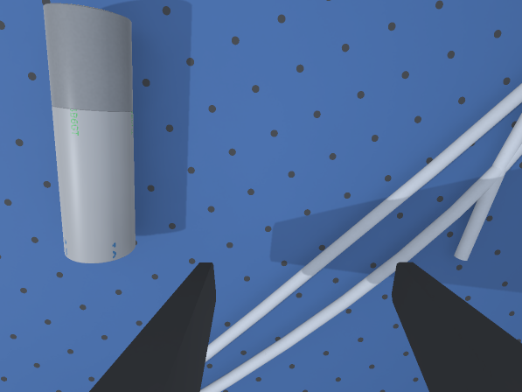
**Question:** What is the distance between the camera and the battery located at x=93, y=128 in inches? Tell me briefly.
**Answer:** It's roughly 3.4 inches from the lens.

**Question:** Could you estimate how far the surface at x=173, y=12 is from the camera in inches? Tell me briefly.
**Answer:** Approximately 3.8 inches.

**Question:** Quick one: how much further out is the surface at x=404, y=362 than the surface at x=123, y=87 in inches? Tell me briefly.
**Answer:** The gap is 2.0 inches.

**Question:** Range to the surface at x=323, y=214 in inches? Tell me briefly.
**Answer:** 4.7 inches from the camera.

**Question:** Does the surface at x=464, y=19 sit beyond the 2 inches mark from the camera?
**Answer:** yes

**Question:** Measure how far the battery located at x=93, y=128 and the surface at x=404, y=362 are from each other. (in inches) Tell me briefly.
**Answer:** The distance is about 5.9 inches.

